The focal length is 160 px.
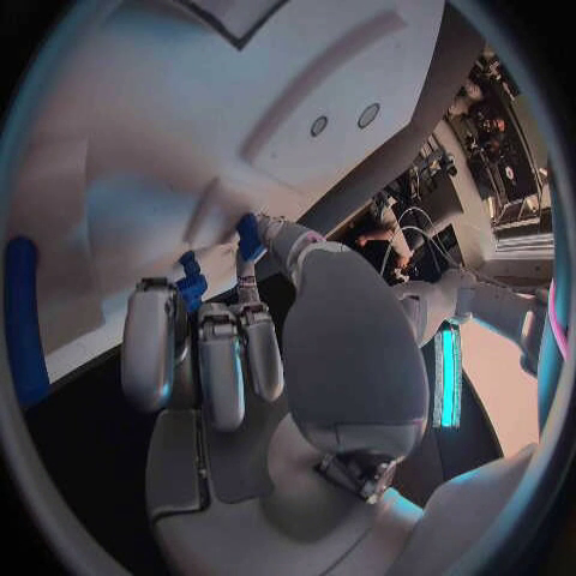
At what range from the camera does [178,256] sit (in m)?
0.114

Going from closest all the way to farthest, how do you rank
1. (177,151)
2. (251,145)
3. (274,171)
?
(177,151) → (251,145) → (274,171)

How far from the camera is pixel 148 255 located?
8.4 centimetres

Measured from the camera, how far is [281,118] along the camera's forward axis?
6.3 cm

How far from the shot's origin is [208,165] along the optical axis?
0.218 ft

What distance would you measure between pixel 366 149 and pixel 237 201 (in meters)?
0.145

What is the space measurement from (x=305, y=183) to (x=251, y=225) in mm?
60

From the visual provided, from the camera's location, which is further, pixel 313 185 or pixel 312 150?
pixel 313 185

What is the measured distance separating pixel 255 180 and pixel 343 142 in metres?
0.078

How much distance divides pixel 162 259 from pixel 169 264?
0.012 m

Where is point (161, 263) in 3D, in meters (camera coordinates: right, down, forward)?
(-0.094, -0.015, 0.104)

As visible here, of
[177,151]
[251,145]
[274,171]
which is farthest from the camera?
[274,171]

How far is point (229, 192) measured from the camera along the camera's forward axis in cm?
9.1

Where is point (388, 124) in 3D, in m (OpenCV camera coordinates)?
(0.103, -0.128, 0.108)

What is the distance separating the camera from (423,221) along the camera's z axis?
54.4cm

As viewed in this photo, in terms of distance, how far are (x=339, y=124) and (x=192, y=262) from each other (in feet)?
0.455

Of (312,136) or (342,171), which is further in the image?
(342,171)

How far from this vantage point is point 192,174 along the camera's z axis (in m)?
0.065

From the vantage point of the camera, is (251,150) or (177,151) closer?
(177,151)

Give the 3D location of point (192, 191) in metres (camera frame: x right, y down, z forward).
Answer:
(-0.049, -0.041, 0.073)

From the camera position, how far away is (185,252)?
0.118 m

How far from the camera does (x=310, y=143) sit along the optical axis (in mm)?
89
